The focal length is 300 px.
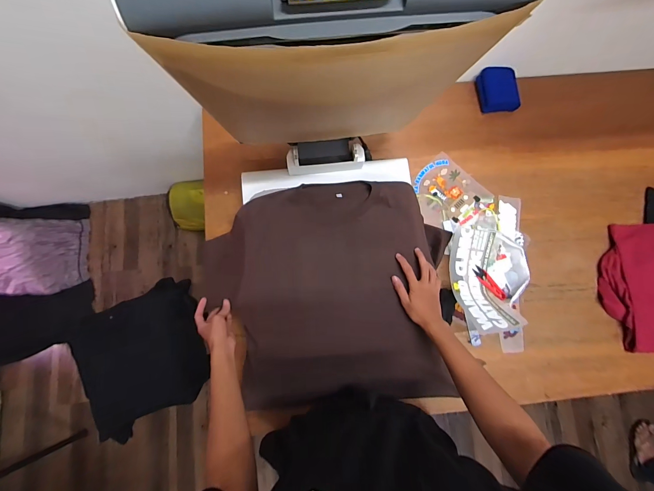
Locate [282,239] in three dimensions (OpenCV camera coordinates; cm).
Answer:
(-10.7, -1.5, 71.2)

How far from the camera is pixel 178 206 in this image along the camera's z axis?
140.0 cm

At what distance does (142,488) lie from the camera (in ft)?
4.583

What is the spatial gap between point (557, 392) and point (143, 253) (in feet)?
5.750

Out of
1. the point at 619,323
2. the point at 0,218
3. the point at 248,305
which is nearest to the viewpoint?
the point at 248,305

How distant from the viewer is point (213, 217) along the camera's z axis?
79.8 cm

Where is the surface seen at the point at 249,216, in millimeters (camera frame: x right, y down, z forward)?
(-181, -68, 692)

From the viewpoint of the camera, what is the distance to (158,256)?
1531mm

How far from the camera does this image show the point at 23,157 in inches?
54.14

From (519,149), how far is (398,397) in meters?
0.749

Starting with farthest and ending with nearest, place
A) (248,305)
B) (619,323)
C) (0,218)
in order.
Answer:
(0,218) → (619,323) → (248,305)

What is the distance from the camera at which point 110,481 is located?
1.383 m

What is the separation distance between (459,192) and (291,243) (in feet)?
1.588

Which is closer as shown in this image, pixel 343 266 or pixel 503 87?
pixel 343 266

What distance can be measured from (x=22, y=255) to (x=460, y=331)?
196.3 cm

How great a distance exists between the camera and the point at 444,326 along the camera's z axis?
0.619m

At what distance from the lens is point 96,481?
4.537ft

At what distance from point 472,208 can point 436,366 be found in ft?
1.399

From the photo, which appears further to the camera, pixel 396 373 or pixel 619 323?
pixel 619 323

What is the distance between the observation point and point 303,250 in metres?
0.727

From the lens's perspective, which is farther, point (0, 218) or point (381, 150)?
point (0, 218)

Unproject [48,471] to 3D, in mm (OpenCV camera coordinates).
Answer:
(-1265, 1027, 1356)

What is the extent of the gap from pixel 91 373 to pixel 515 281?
1.280 m
